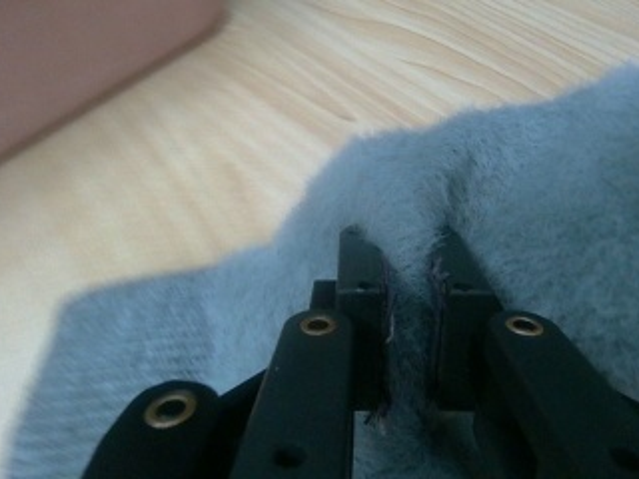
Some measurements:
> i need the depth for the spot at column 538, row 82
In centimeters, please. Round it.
The camera is 20 centimeters from the spot at column 538, row 82.
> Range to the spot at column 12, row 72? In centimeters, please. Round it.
Depth: 21 centimeters.
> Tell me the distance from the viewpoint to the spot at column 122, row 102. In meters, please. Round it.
I'd say 0.24 meters.
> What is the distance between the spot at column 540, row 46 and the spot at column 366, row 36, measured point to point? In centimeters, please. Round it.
~9 centimeters
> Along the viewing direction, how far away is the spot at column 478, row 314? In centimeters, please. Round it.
Looks like 7 centimeters.
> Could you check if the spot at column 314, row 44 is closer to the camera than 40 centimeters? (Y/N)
Y.
